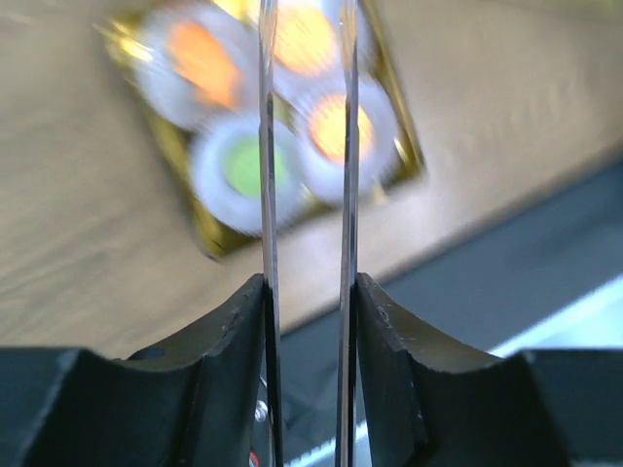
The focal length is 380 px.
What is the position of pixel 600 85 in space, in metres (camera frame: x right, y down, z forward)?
(0.257, -0.136, 0.339)

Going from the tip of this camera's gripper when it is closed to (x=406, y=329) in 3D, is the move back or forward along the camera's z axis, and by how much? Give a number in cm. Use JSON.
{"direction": "back", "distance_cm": 6.0}

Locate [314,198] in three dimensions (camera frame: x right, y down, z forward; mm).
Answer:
(0, -30, 300)

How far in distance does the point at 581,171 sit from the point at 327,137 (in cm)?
24.7

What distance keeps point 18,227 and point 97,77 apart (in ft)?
0.427

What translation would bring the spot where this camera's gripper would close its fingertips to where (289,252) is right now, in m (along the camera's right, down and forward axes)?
(-0.020, -0.004, 0.176)

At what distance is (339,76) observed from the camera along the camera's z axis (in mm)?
285

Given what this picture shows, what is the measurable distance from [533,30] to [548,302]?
24.9 centimetres

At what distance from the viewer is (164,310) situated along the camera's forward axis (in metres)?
0.319

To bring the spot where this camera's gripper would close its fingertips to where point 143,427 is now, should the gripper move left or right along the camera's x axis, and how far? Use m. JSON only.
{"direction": "left", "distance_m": 0.020}

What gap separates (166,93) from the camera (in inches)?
10.67

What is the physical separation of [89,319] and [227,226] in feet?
0.469

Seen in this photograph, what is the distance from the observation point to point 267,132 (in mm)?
282

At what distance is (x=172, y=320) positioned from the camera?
32.2 cm

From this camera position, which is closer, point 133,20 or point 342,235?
point 133,20

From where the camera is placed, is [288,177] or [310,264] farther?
[310,264]

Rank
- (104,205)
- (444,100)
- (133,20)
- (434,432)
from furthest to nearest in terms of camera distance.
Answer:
(444,100) > (104,205) > (133,20) > (434,432)

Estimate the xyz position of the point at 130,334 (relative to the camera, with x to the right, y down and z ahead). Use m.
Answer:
(-0.155, 0.082, 0.318)

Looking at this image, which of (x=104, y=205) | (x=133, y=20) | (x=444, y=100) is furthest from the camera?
(x=444, y=100)

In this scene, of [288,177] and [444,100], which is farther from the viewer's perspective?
[444,100]

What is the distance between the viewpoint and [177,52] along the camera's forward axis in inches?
10.39

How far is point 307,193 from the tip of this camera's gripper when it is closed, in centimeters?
15.7

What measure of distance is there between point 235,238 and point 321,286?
91 mm

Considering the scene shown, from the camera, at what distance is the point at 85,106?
0.921ft

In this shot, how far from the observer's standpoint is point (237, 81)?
27.9cm

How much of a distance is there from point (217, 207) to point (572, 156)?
32.3cm

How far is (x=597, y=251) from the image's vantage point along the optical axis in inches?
14.50
